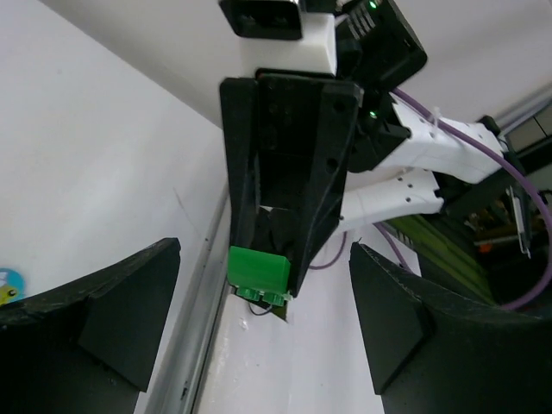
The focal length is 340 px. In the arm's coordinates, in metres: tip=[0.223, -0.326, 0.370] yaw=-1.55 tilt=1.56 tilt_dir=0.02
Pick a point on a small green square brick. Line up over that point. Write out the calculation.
Small green square brick: at (257, 271)
Going straight down, the gripper lands at: (75, 384)
Error right in the image ≈ 0.023 m
Error up in the image ≈ 0.014 m
Image right, in the arm's axes = (cos(yaw), sin(yaw)) = (cos(-1.55), sin(-1.55)) = (0.021, -1.000)
Image up, in the arm's axes = (-sin(yaw), cos(yaw)) = (1.000, 0.021)
Move = error right × image right + error up × image up = 0.023 × (0.021, -1.000) + 0.014 × (1.000, 0.021) = (0.014, -0.023) m
Goal = tip + move = (0.223, -0.326) + (0.014, -0.023) = (0.237, -0.349) m
Length of the move = √(0.014² + (-0.023)²) = 0.027 m
Lined up already (within 0.02 m)? 0.027 ≥ 0.02, so no
